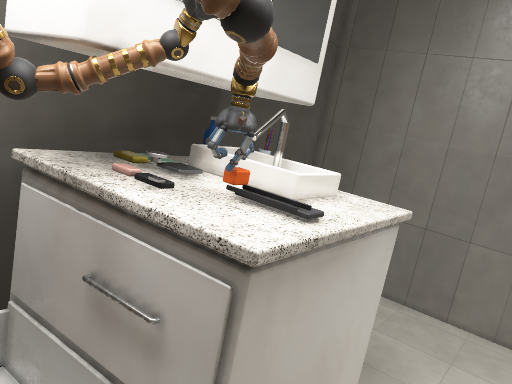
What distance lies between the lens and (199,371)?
103.0 cm

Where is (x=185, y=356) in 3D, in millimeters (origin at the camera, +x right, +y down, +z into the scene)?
(-172, 401, 1055)

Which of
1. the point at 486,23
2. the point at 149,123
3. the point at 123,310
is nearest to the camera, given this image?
the point at 123,310

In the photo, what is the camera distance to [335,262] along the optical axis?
135.0 cm

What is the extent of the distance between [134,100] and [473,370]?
2333mm

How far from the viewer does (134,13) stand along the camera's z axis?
3.981 feet

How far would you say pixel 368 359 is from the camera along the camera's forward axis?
2.329 m

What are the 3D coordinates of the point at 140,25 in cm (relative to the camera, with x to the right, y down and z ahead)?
(-33.1, -47.7, 123.9)

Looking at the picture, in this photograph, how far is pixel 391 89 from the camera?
319.3cm

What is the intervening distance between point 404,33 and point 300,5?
1.606 meters

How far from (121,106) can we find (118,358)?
3.823ft

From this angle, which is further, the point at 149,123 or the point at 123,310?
the point at 149,123

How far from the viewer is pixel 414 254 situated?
10.299 feet

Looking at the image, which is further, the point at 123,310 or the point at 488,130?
the point at 488,130

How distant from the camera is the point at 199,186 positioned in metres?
1.457

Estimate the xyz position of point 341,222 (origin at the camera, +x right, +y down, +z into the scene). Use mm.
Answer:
(265, 94, 1338)

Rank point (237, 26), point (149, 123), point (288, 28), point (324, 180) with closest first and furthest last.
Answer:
point (237, 26) → point (324, 180) → point (288, 28) → point (149, 123)

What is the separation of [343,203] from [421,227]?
65.39 inches

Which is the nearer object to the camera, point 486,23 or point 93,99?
point 93,99

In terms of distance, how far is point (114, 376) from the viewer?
124.0 centimetres

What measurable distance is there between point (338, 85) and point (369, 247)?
2.139 metres

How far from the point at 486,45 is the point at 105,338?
2860 millimetres

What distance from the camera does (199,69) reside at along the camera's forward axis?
4.819 ft
